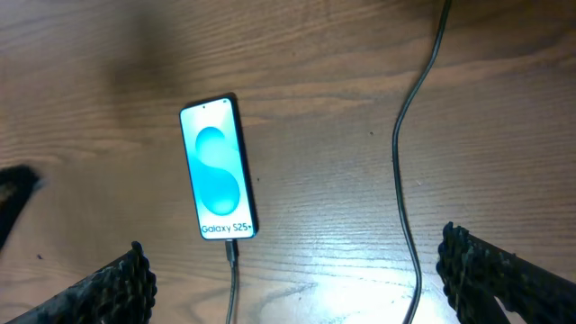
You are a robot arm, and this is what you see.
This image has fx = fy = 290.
i need the depth for the point at (361,254)
A rough figure will do. Don't use digits.
Answer:
Twenty-nine centimetres
Find the depth of the point at (340,65). A rough figure will do. Don't use digits.
Answer:
Twenty-eight centimetres
At what distance from the camera does the point at (325,194) appear? A rough figure will do. Don't use digits.
Answer:
Thirty centimetres
